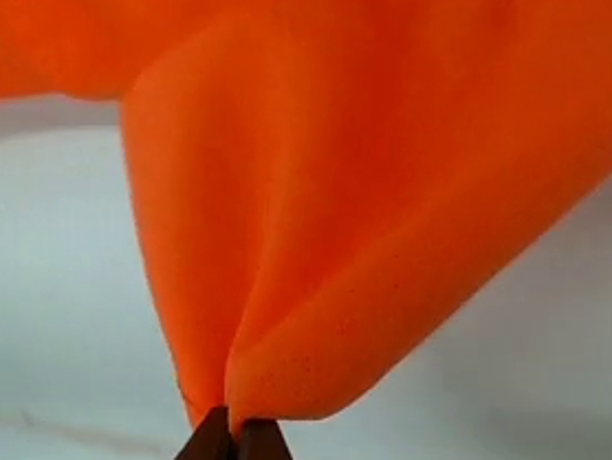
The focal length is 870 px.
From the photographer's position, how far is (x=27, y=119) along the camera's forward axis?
0.377 meters

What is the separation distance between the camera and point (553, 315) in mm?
237

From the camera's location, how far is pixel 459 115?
19.8 cm

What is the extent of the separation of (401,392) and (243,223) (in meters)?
0.093

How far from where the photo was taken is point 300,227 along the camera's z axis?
0.655ft

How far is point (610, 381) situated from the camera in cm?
23.0

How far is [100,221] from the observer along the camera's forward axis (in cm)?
35.6

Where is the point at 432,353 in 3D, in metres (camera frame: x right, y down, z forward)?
(0.038, 0.038, 0.264)

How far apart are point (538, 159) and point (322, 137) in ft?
0.163

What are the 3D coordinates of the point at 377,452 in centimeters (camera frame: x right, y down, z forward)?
(2.4, 7.4, 28.3)

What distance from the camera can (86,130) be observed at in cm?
35.1

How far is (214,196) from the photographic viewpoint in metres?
0.214

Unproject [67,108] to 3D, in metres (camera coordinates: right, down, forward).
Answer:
(-0.098, -0.049, 0.357)

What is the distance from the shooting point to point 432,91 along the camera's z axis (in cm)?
20.2
